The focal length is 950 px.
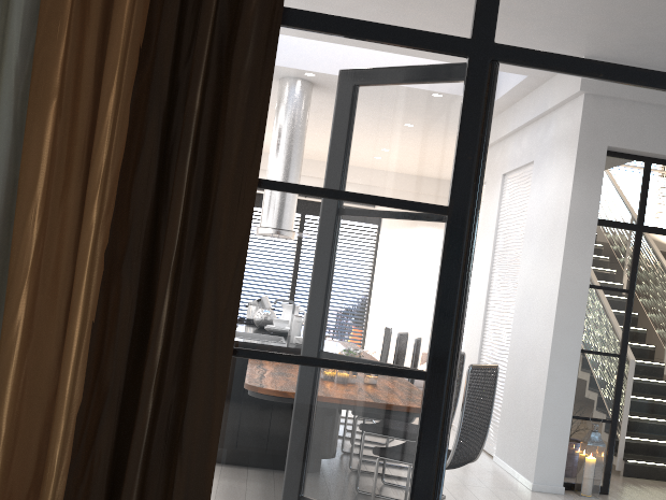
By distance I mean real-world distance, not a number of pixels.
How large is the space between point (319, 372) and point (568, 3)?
1391mm

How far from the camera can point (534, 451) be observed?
7.24 meters

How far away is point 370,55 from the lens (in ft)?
9.63

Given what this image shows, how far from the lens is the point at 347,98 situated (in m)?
2.93

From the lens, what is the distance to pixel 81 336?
2533 mm

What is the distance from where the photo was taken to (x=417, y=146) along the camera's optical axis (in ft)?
9.63

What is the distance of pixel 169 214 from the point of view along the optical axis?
98.7 inches

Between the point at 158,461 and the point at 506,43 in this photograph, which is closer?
the point at 158,461

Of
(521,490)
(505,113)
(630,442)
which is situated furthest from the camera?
(505,113)

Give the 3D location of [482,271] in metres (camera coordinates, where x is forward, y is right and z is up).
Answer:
(9.84, 1.56, -0.22)

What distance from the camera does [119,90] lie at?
2.58 metres

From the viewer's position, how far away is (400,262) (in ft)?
9.59

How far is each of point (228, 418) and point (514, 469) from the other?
17.5ft

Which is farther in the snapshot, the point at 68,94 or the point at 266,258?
the point at 266,258

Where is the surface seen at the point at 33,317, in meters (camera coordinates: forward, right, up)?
(2.54, -0.78, -0.18)

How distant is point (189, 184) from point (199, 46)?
36cm

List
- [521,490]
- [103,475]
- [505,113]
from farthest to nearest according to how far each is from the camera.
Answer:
[505,113]
[521,490]
[103,475]

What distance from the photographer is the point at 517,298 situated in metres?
8.36

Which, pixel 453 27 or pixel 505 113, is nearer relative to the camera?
pixel 453 27

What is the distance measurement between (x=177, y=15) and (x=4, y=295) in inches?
34.4

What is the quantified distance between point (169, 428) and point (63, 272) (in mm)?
494

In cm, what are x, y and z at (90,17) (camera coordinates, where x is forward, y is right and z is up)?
(258, -64, 61)

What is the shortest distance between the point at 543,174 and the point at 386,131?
17.8 feet
